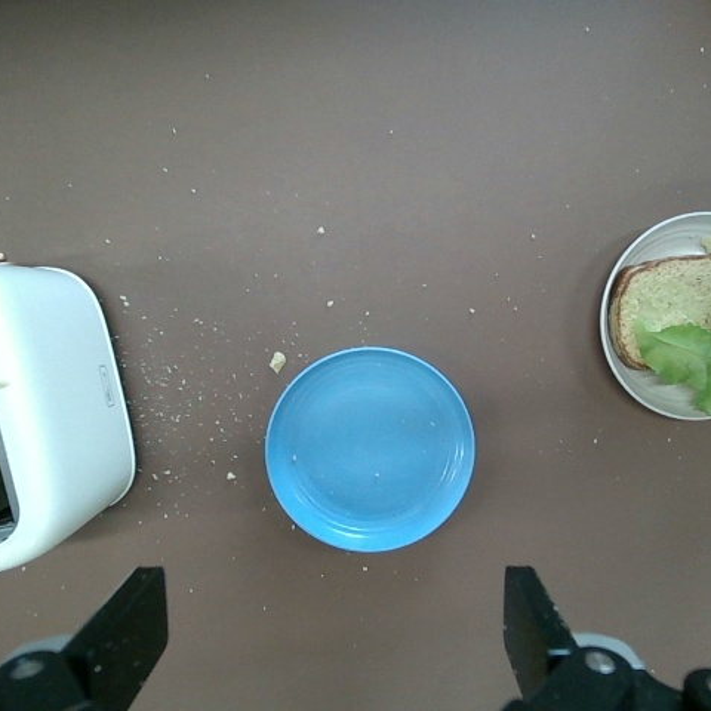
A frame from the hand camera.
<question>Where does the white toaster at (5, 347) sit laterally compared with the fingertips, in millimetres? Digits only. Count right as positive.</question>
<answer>-240</answer>
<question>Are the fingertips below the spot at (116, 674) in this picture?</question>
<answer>No.</answer>
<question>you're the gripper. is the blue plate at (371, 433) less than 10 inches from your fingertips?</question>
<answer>No.</answer>
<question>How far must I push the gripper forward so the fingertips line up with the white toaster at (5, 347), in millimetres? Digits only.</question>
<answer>227</answer>
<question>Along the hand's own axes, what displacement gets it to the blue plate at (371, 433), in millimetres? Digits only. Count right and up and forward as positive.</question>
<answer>[7, -41, 392]</answer>
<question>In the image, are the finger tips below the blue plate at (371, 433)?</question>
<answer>Yes.</answer>
